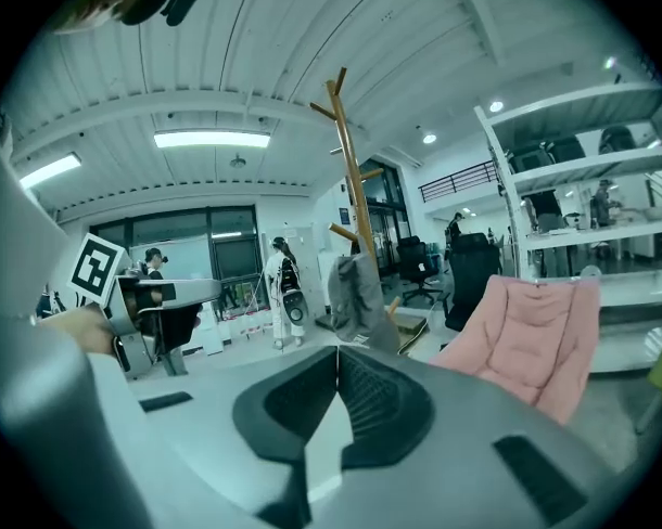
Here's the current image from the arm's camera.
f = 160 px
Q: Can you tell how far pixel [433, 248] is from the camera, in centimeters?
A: Roughly 520.8cm.
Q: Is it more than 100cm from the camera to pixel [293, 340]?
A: yes
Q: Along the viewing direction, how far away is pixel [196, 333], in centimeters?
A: Looks like 217.3cm.
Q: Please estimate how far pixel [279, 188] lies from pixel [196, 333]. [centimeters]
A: They're about 305.1cm apart.
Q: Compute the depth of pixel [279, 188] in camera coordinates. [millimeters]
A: Around 3083mm.
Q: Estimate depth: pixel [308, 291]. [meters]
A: Around 2.868m.
